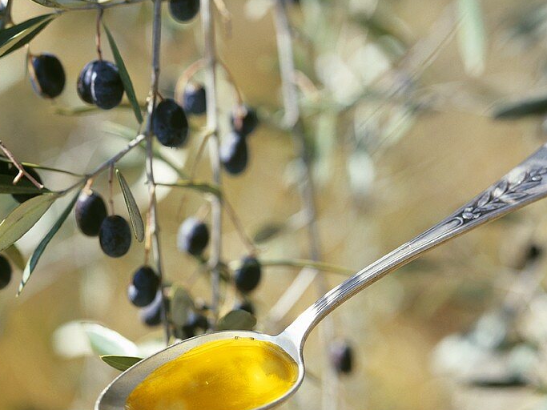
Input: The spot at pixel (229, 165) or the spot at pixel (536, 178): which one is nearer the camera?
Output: spot at pixel (536, 178)
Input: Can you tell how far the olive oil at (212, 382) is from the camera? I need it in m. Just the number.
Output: 0.404
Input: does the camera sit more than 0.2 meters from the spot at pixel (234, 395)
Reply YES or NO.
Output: YES
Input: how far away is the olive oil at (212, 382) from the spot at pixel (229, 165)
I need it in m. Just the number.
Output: 0.103
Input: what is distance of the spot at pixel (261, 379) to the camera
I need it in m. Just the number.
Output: 0.408
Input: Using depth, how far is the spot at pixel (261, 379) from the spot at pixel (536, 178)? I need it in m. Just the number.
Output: 0.114
